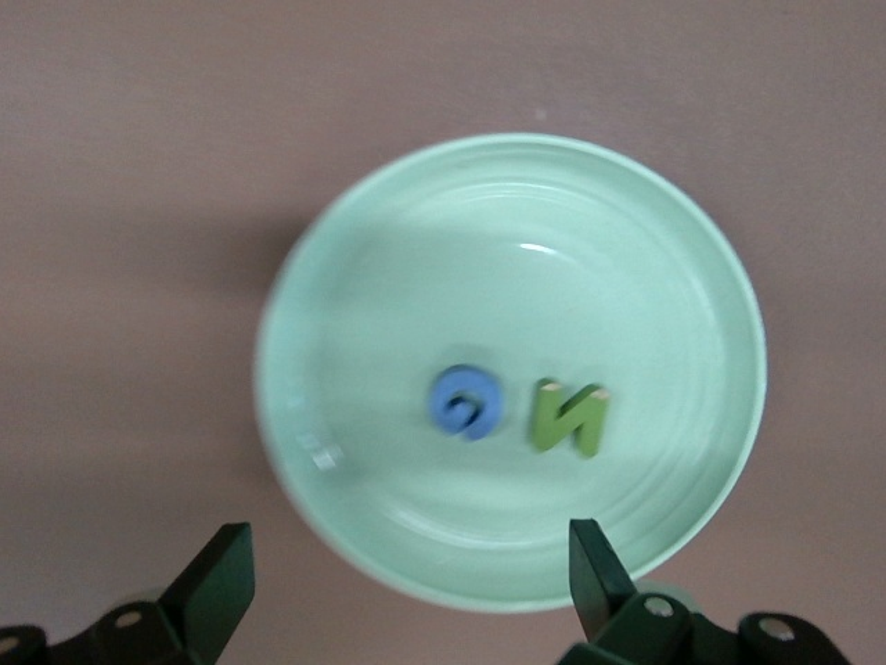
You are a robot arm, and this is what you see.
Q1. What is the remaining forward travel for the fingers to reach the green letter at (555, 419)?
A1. 6.4 cm.

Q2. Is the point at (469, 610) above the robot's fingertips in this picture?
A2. No.

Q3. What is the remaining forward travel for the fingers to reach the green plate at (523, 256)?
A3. 6.0 cm.

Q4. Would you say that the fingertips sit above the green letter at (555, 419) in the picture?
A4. No.

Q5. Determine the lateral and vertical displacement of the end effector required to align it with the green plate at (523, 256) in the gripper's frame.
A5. Right 4.2 cm; up 8.4 cm.

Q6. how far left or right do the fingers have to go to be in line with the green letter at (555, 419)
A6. Right 5.8 cm.

